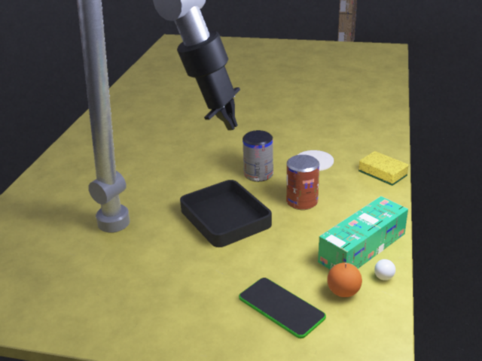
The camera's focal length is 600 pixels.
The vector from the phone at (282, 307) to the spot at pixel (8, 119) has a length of 2.68 m.
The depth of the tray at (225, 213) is 1.37 m.
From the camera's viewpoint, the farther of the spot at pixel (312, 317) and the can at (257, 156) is the can at (257, 156).
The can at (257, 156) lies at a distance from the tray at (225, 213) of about 0.17 m.
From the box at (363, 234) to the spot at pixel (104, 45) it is 0.61 m.
